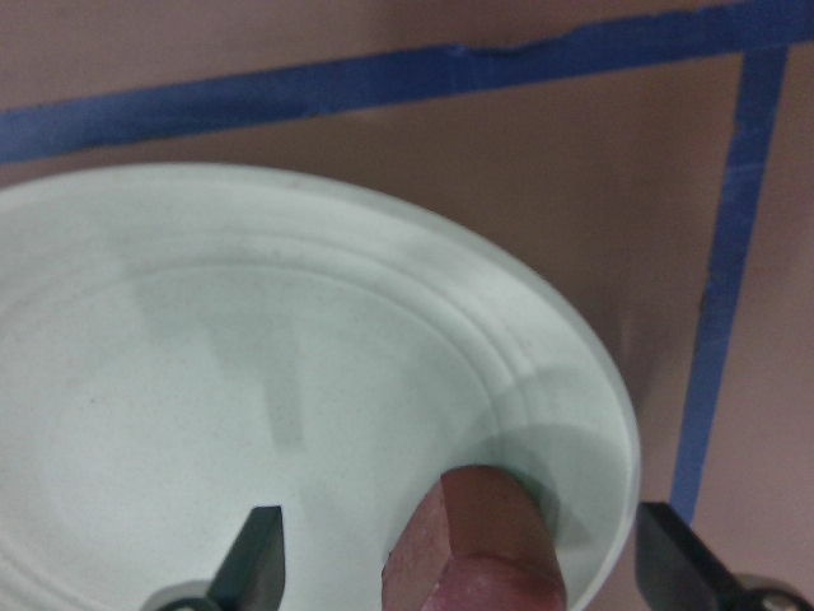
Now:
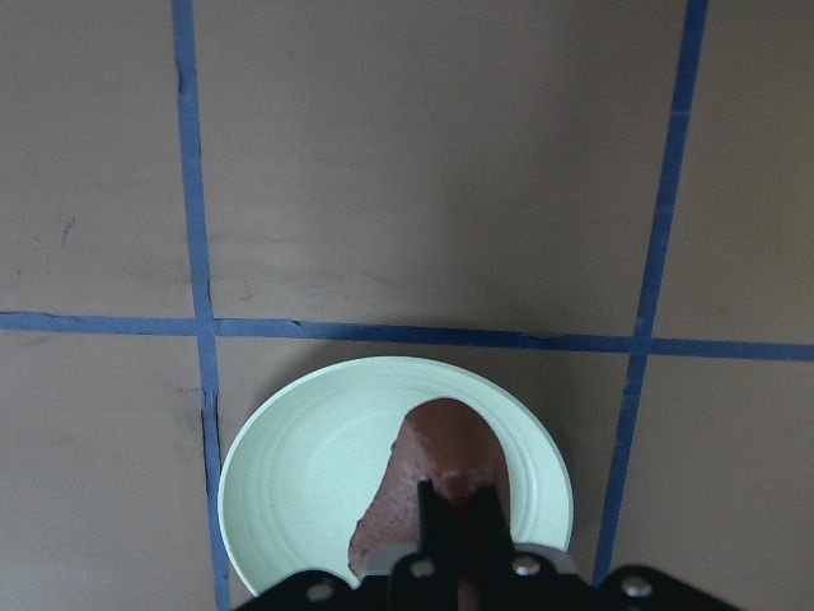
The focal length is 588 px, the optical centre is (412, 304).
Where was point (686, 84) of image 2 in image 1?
out of view
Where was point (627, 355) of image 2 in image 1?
[737, 59]
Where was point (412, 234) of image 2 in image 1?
out of view
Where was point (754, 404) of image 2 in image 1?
out of view
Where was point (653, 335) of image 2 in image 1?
out of view
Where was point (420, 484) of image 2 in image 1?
on the gripper
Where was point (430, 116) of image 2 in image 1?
out of view
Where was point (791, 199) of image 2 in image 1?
out of view
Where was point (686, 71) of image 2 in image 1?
out of view
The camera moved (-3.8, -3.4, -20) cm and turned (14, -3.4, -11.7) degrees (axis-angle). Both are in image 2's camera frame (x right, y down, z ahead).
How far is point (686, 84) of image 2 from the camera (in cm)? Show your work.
In image 1: out of view, so can't triangulate
Depth by eye ≈ 28.1 cm
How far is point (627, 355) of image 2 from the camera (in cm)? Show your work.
In image 1: (737, 59)
Lens distortion: small
Corrected for the turn = (737, 59) rotated by (-14, 3.4, 11.7) degrees = (793, 279)
Shift in x = 793 - 627 = 166 px
Pixels from centre = 793 - 412 = 381 px
Depth = (focal length × move right - pixels from centre × move ahead) / shift = (588 × (-3.8) - 381 × (-20)) / 166 = (-2234.4 - (-7620)) / 166 = 5385.6 / 166 = 32.4 cm
